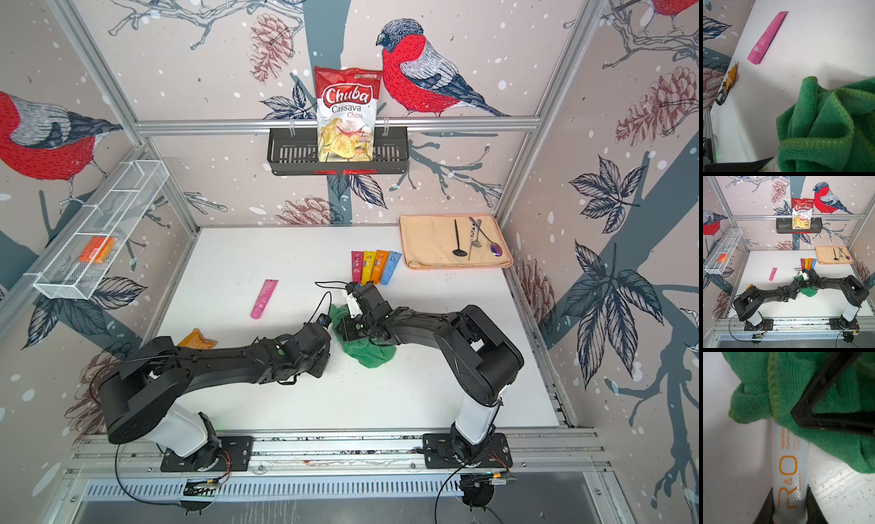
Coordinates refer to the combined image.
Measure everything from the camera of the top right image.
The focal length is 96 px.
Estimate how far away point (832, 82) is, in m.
0.11
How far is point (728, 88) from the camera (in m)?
0.35
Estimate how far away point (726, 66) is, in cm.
52.8
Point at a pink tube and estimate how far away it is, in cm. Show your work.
Position in the image: (768, 37)
Edge pixels: (751, 62), (782, 11)
Span in the image = √((782 − 751)² + (62 − 11)²) = 60 px
True span ≈ 13.5 cm
Depth = focal length × true span ÷ span in the image = 96 × 13.5 ÷ 60 = 21.6 cm
